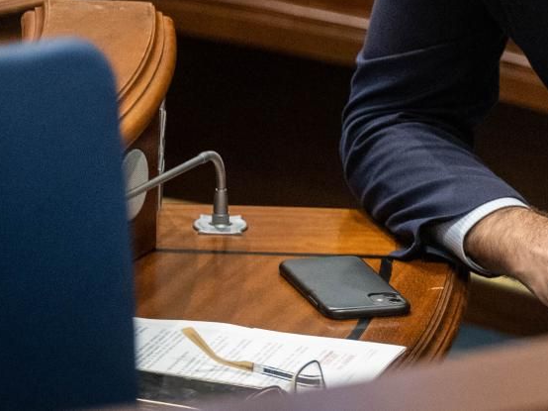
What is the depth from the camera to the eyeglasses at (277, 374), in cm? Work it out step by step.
Edge pixels: (191, 343), (325, 379)
Physical size parallel to the image plane: about 11.2 cm
Size in the image = sqrt((325 - 191)^2 + (379 - 343)^2) = 139 px
Focal length: about 7790 px
Depth = focal length * physical size / size in the image = 7790 * 11.2 / 139 = 627.7 cm
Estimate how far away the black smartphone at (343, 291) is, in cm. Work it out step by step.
Edge pixels: (280, 264), (408, 311)
Physical size parallel to the image plane: about 11.3 cm
Size in the image = sqrt((408 - 280)^2 + (311 - 264)^2) = 136 px
Depth = focal length * physical size / size in the image = 7790 * 11.3 / 136 = 647.3 cm
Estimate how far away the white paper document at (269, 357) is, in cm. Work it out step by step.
Edge pixels: (134, 340), (383, 372)
Physical size parallel to the image plane: about 20.4 cm
Size in the image = sqrt((383 - 134)^2 + (372 - 340)^2) = 251 px
Depth = focal length * physical size / size in the image = 7790 * 20.4 / 251 = 633.1 cm
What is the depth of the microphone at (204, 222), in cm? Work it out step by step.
Edge pixels: (128, 197), (218, 153)
Physical size parallel to the image plane: about 8.4 cm
Size in the image = sqrt((218 - 128)^2 + (197 - 153)^2) = 100 px
Depth = focal length * physical size / size in the image = 7790 * 8.4 / 100 = 654.4 cm
